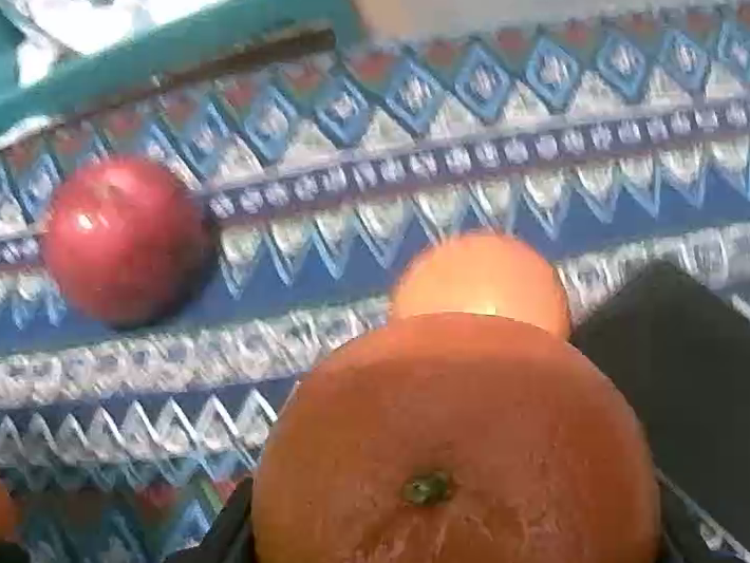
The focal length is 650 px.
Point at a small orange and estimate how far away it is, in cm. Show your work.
Position in the image: (477, 271)
Edges: (406, 270), (562, 288)
Size in the image = √((562 − 406)² + (288 − 270)²) = 157 px
Real size ≈ 5.4 cm
Distance from the camera = focal length × real size ÷ size in the image = 650 × 5.4 ÷ 157 = 22.4 cm
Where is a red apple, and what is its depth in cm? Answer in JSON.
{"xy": [125, 243], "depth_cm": 23.2}
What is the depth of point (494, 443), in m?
0.09
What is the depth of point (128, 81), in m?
0.45
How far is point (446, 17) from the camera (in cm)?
99.2
